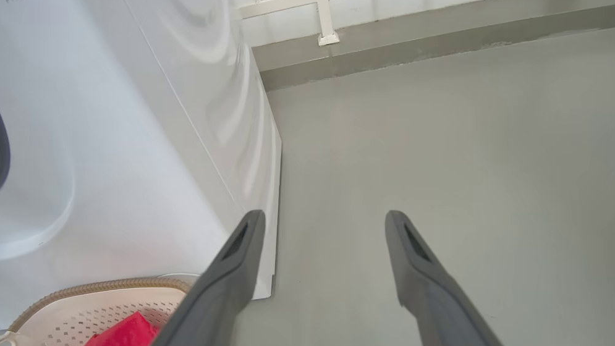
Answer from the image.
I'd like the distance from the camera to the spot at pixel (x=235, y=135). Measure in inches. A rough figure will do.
18 inches

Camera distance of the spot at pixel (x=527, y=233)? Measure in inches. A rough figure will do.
20 inches

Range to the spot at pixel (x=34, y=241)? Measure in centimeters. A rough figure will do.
37 centimeters

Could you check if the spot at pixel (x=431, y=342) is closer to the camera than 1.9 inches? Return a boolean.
false

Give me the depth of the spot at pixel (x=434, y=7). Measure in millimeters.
1205 millimeters

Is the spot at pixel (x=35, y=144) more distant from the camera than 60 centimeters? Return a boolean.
false

